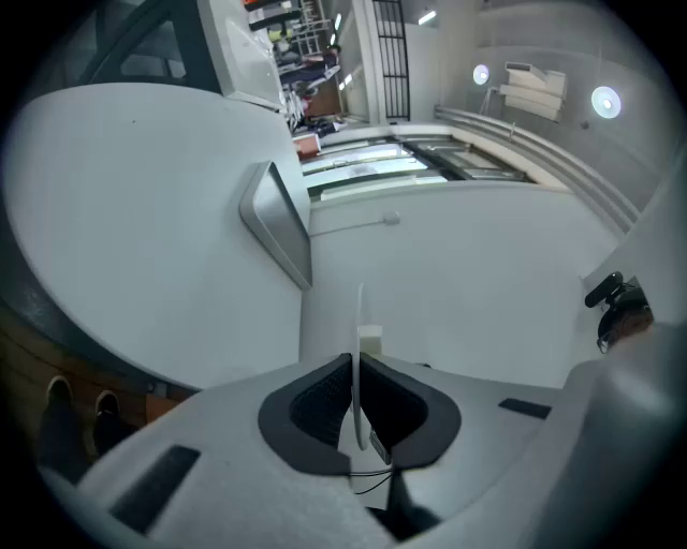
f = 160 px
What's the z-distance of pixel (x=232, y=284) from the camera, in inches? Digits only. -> 9.7
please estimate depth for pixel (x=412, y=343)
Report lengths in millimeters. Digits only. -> 557
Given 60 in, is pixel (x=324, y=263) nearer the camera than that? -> yes
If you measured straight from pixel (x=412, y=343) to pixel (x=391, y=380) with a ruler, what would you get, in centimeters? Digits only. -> 57.8
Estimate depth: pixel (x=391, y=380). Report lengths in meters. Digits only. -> 0.069
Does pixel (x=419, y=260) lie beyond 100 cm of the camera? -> no
